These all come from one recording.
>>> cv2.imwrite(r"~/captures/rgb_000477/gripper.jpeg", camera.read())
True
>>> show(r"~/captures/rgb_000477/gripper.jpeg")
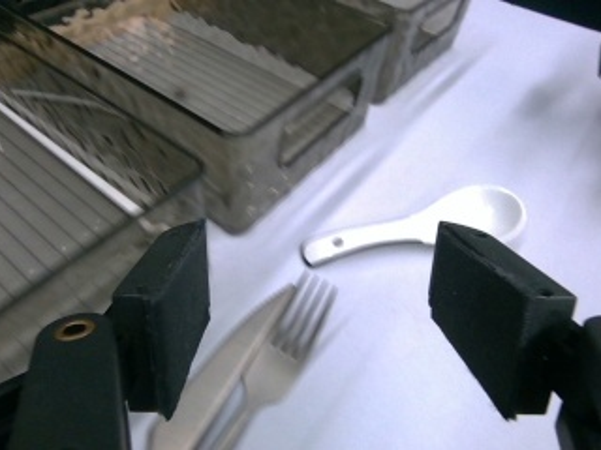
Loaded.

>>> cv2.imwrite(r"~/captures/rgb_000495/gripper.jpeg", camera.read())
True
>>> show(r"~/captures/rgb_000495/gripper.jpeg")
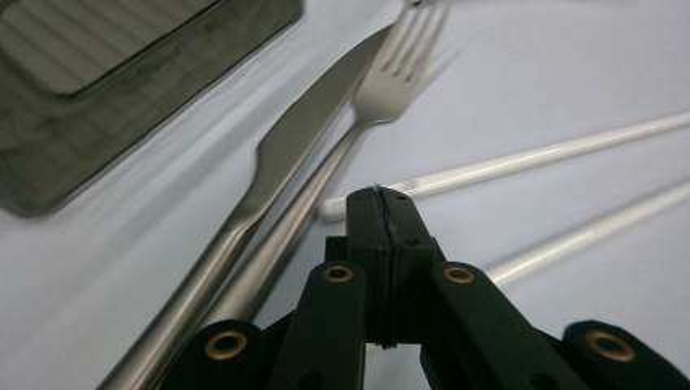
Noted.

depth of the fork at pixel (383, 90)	16 cm
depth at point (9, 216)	13 cm
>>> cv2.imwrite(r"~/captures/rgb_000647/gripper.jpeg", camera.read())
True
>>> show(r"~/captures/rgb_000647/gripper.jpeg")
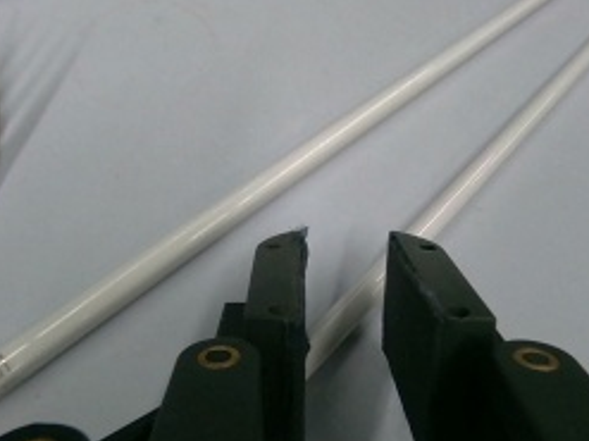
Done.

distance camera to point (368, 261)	12 cm
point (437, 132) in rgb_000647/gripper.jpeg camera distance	14 cm
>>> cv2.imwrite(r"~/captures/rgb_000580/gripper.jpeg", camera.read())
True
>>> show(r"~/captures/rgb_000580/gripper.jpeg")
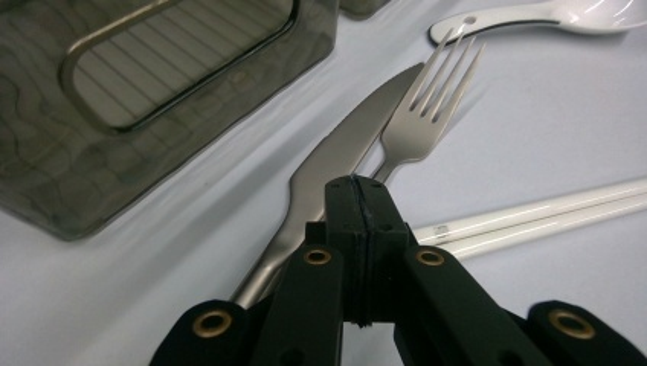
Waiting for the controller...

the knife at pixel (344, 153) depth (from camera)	14 cm
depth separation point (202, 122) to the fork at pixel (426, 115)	3 cm
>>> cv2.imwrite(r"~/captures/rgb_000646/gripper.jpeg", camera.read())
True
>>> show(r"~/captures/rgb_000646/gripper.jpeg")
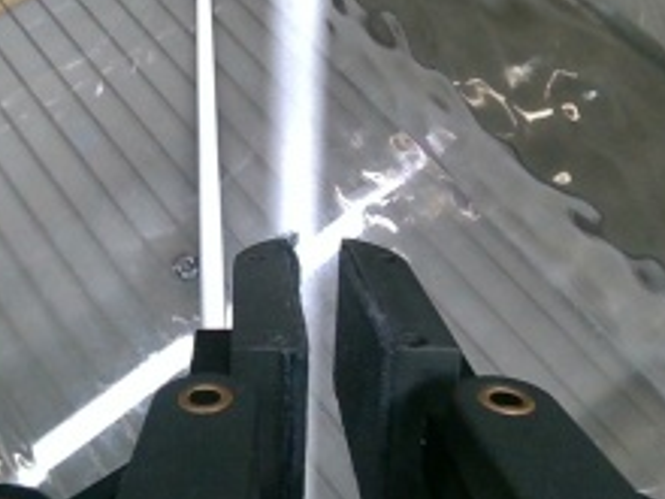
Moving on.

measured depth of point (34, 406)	16 cm
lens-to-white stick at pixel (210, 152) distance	19 cm
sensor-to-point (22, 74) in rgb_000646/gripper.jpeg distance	20 cm
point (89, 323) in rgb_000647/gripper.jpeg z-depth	11 cm
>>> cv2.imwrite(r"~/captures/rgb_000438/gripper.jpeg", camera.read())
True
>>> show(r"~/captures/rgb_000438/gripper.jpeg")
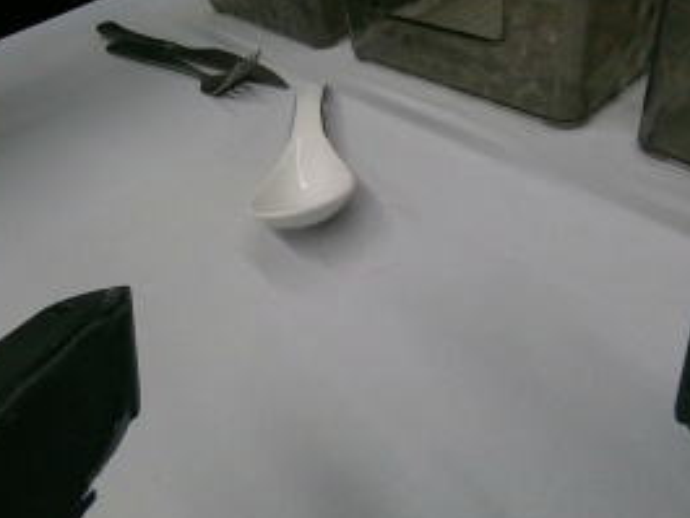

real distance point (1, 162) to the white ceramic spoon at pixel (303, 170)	21 cm
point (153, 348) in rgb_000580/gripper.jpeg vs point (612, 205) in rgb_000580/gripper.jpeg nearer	point (153, 348) in rgb_000580/gripper.jpeg
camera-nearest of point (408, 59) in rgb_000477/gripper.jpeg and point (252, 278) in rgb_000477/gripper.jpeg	point (252, 278) in rgb_000477/gripper.jpeg
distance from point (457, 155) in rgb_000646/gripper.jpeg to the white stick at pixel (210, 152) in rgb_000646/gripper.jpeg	7 cm
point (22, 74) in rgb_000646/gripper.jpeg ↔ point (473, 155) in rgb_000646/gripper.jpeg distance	14 cm
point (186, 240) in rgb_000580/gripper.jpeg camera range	12 cm
